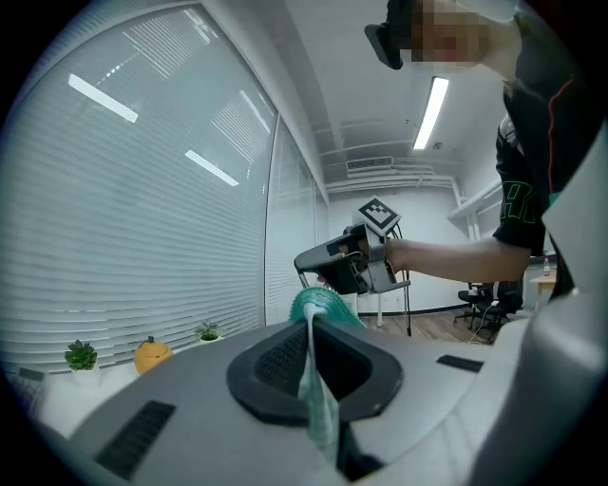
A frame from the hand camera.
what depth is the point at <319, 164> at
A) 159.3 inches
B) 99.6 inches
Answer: B) 99.6 inches
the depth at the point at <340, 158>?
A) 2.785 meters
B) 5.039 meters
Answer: A) 2.785 meters
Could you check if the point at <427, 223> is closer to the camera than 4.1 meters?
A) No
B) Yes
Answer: B) Yes
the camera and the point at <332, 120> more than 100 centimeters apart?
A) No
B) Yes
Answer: B) Yes
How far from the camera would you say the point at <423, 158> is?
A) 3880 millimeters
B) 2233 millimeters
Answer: B) 2233 millimeters
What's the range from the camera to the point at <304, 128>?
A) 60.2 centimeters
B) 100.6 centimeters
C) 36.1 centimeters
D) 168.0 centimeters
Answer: D) 168.0 centimeters
